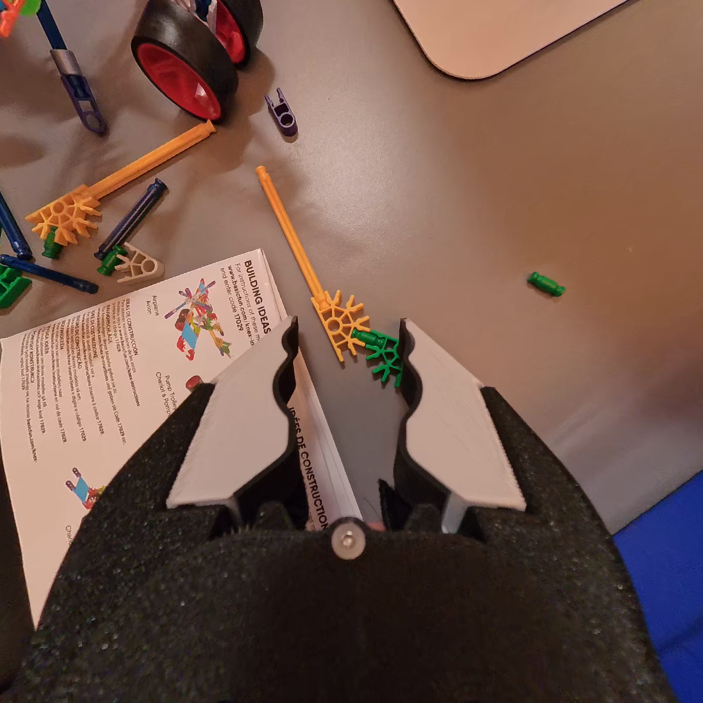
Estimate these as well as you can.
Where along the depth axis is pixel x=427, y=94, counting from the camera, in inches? Approximately 6.5in.
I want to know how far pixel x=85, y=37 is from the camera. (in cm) Approximately 17.2cm.
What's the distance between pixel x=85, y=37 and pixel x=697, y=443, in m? Approximately 0.406m.
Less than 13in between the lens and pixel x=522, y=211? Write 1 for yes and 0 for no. 1
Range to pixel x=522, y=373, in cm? Approximately 15.6cm.
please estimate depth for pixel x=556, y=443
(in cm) Approximately 15.4cm.
